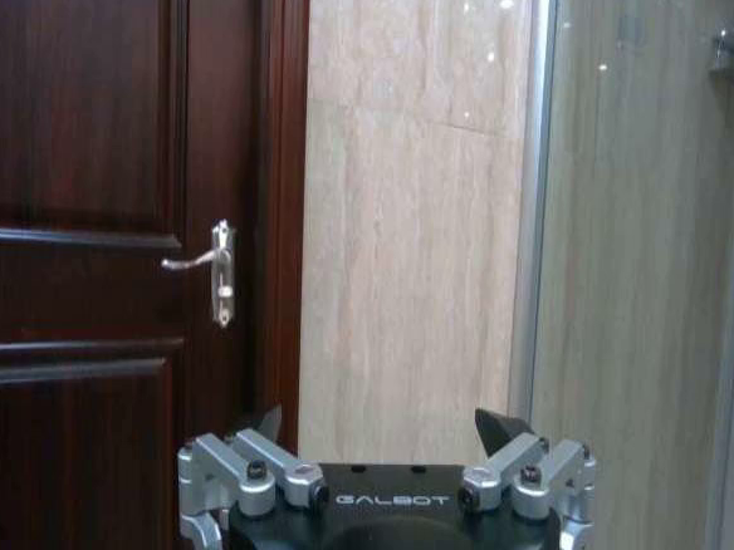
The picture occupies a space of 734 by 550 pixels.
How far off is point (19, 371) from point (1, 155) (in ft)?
0.81

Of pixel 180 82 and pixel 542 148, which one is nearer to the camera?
pixel 180 82

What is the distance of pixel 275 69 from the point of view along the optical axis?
0.64 metres

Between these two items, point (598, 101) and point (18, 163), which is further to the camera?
point (598, 101)

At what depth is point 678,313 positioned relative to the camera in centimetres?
62.2

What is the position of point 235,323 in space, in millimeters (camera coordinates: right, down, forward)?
(-238, 66, 726)

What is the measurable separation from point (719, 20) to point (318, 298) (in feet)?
2.18

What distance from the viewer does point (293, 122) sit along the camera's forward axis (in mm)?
647

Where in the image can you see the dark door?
(89, 229)

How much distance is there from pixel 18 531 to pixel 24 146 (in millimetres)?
454

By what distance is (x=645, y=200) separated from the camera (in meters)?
0.67

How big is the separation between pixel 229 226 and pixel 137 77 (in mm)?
228

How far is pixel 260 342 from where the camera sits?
669 mm

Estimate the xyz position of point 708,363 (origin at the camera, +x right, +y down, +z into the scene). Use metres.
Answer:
(0.486, 0.095, 0.586)

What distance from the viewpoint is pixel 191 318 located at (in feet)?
2.30

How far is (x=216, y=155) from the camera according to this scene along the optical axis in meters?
0.70

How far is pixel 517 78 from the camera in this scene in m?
0.85

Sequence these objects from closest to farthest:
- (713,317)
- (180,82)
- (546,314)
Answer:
(713,317) < (180,82) < (546,314)
